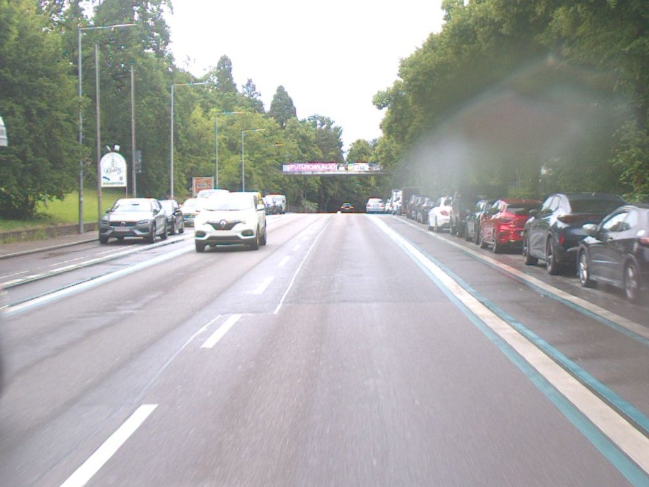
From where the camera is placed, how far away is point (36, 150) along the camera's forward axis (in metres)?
39.9

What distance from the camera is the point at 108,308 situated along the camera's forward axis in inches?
592

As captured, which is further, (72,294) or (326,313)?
(72,294)

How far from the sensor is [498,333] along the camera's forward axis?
37.4 feet

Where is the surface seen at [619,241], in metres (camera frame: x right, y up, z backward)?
(4.60, 0.02, -15.64)

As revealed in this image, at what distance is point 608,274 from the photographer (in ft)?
53.7

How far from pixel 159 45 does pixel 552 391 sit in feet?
245

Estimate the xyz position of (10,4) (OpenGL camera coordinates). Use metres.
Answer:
(-10.34, 7.53, -34.28)

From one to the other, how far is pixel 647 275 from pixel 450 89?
34124 mm

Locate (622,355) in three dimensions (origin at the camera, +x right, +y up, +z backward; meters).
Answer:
(2.91, -1.04, -9.80)

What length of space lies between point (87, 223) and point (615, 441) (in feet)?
132

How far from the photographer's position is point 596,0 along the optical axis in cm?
2559

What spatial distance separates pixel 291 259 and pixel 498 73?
18.0 meters

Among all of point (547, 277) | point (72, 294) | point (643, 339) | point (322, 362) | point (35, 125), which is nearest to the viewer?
point (322, 362)

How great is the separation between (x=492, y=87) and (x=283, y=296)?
91.0ft

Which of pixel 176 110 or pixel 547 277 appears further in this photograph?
pixel 176 110

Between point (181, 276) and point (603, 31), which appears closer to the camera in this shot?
point (181, 276)

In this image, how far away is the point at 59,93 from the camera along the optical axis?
39126 mm

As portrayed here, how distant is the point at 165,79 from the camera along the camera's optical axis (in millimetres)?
78731

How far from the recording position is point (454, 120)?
185ft

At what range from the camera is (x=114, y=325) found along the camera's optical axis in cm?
1277

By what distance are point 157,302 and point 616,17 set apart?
15.6 metres

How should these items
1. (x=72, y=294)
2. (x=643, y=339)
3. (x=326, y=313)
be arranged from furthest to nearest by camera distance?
(x=72, y=294), (x=326, y=313), (x=643, y=339)
